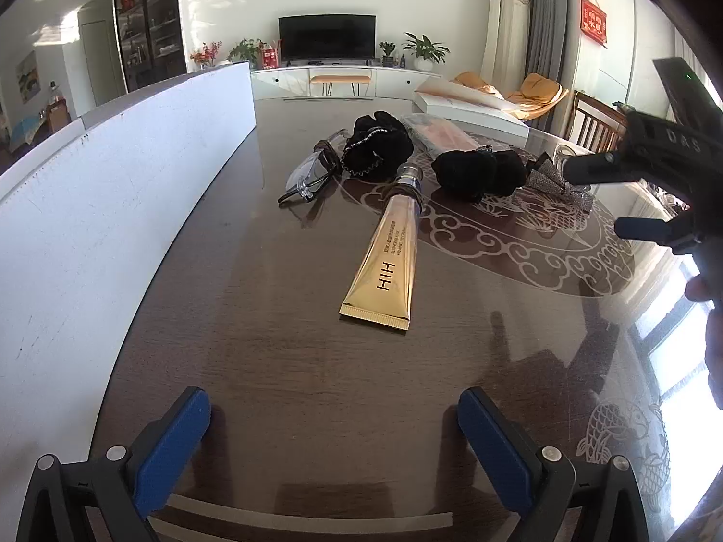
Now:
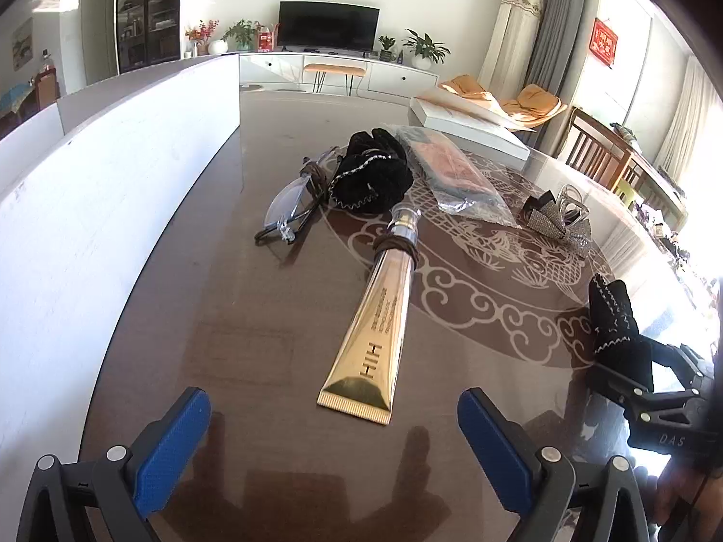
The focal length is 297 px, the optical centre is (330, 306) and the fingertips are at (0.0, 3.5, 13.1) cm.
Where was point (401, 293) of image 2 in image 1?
[409, 225]
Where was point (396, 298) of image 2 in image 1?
[404, 228]
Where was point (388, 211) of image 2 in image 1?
[395, 172]
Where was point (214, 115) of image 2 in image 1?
[232, 112]
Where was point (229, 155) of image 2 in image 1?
[249, 150]
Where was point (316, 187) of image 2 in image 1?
[329, 161]
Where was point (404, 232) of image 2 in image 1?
[408, 181]
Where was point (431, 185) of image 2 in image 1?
[433, 155]
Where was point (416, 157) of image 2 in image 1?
[418, 136]
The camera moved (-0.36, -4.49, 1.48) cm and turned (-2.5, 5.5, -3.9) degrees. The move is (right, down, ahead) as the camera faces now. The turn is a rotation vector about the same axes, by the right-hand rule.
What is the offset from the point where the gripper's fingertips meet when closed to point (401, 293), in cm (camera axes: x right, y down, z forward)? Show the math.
Match in image 1: (409, 225)
Lens distortion: small
Without the rotation = (409, 225) rotated by (2.5, -5.5, 3.9) degrees = (386, 217)
Shift in y = 217 - 293 = -76 px
Pixels from centre = 217 - 306 = -89 px
Depth = (focal length × move down - pixels from centre × move ahead) / shift = (297 × (-4.49) - (-89) × 1.48) / (-76) = (-1333.53 - (-131.72)) / (-76) = -1201.81 / (-76) = 15.8 cm
Right of the camera = (x - centre x) × depth / focal length = (401 - 330) × 15.8 / 297 = 3.8 cm
Down from the camera = (y - centre y) × depth / focal length = (293 - 306) × 15.8 / 297 = -0.7 cm
From the fingertips = (right, down, depth) - fingertips = (3.8, -0.7, 15.8) - (0.0, 3.5, 13.1) = (3.8, -4.2, 2.7) cm
Would the fingertips close on that exact spot? no
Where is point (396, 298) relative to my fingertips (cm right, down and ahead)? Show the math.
Match in image 1: (404, 228)
Lens distortion: small
Without the rotation = (404, 228) rotated by (2.5, -5.5, 3.9) degrees = (381, 220)
Shift in y = 220 - 298 = -78 px
Pixels from centre = 220 - 306 = -86 px
Depth = (focal length × move down - pixels from centre × move ahead) / shift = (297 × (-4.49) - (-86) × 1.48) / (-78) = (-1333.53 - (-127.28)) / (-78) = -1206.25 / (-78) = 15.5 cm
Right of the camera = (x - centre x) × depth / focal length = (396 - 330) × 15.5 / 297 = 3.4 cm
Down from the camera = (y - centre y) × depth / focal length = (298 - 306) × 15.5 / 297 = -0.4 cm
From the fingertips = (right, down, depth) - fingertips = (3.4, -0.4, 15.5) - (0.0, 3.5, 13.1) = (3.4, -3.9, 2.4) cm
Would the fingertips close on that exact spot? no
